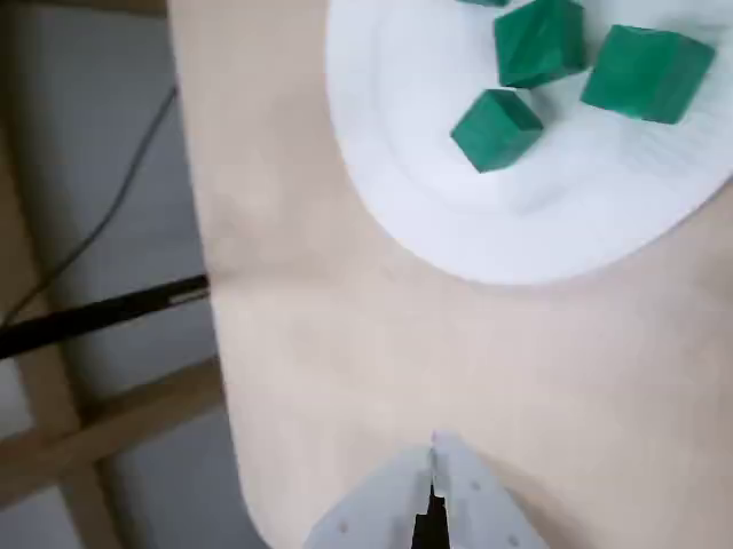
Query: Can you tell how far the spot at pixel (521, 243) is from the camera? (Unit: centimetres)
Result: About 14.5 centimetres
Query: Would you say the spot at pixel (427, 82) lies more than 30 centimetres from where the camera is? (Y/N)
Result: N
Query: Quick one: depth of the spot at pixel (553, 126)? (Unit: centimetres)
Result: About 13.2 centimetres
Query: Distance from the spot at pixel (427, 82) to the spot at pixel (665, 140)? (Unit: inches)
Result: About 3.3 inches
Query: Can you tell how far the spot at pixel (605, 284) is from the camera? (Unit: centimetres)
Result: About 13.5 centimetres
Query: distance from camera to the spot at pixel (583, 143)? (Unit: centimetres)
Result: About 12.6 centimetres
